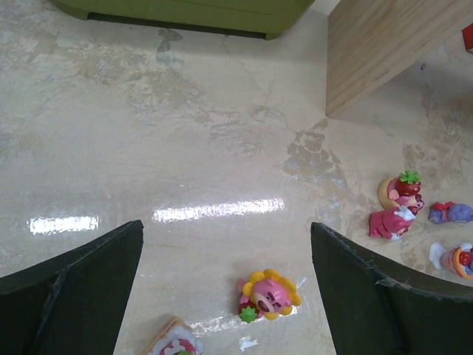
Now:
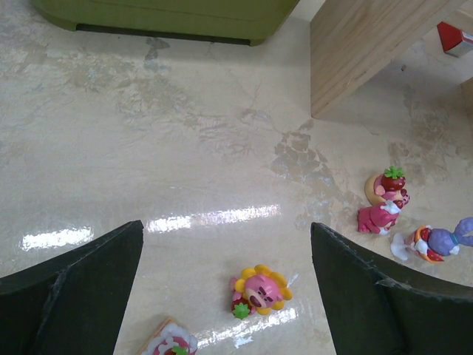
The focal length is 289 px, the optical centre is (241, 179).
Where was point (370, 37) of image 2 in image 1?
[394, 35]
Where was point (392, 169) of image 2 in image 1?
[407, 174]
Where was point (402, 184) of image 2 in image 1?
[417, 189]
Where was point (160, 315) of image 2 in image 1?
[166, 315]
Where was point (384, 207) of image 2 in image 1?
[398, 213]
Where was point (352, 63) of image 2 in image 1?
[373, 62]
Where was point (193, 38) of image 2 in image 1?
[207, 30]
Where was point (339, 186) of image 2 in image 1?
[352, 188]
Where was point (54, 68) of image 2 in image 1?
[64, 58]
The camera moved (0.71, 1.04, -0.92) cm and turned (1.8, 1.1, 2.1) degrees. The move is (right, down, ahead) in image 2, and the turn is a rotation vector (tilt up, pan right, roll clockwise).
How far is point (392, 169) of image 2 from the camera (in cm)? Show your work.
Match in image 1: (407, 174)
Lens distortion: small
With the camera's turn undone = (407, 174) rotated by (-1.8, -1.1, -2.1) degrees = (400, 177)
Shift in x = 400 − 392 = 8 px, too small to triangulate
Estimated depth ≈ 39.9 cm
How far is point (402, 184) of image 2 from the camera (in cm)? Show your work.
Match in image 1: (417, 189)
Lens distortion: small
With the camera's turn undone = (417, 189) rotated by (-1.8, -1.1, -2.1) degrees = (410, 192)
Shift in x = 410 − 402 = 8 px, too small to triangulate
Estimated depth ≈ 39.9 cm
